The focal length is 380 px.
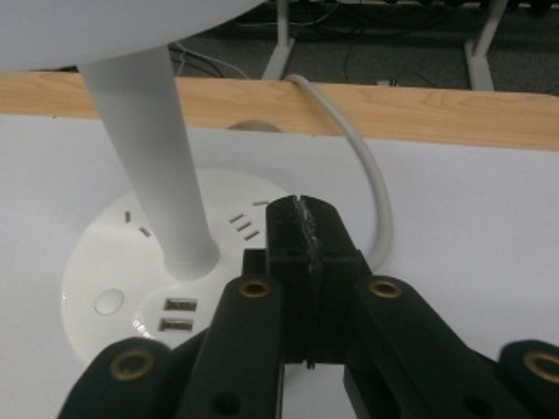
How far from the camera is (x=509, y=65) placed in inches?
60.56

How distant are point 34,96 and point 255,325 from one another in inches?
15.14

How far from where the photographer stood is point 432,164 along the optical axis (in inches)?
9.66

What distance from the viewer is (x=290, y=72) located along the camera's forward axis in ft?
5.07

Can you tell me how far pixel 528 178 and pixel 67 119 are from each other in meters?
0.32

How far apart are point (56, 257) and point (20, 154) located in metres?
0.11

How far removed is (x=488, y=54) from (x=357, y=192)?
1701 mm

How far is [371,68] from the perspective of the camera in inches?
60.66

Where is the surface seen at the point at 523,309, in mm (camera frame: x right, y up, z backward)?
(113, -47, -182)

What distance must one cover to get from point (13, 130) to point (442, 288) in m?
0.31

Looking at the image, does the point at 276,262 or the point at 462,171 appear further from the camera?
the point at 462,171

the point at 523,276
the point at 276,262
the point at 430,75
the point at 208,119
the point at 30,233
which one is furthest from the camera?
the point at 430,75

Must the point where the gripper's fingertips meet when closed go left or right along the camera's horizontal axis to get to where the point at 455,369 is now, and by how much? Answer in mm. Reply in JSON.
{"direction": "right", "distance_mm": 22}

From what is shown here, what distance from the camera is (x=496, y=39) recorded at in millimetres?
1665

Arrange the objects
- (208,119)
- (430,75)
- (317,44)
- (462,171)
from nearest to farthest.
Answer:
(462,171)
(208,119)
(430,75)
(317,44)

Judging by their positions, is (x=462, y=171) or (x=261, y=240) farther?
(x=462, y=171)

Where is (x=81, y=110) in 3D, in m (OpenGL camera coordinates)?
(-0.176, 0.088, -0.327)

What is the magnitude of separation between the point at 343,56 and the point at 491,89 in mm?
579

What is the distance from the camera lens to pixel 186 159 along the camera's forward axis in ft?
0.40

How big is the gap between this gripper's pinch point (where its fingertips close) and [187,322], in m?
0.06

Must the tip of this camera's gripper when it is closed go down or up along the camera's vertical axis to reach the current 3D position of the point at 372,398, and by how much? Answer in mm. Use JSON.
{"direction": "down", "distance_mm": 27}

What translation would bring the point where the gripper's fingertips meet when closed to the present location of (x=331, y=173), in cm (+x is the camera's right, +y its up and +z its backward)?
(2.9, 2.9, -13.0)

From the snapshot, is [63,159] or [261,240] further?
[63,159]

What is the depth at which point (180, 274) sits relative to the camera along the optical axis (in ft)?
0.52

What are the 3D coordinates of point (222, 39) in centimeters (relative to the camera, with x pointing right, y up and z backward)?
(-26.4, 79.0, -174.3)

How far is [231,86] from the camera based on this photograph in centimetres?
34.8

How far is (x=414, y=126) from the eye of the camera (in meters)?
0.30
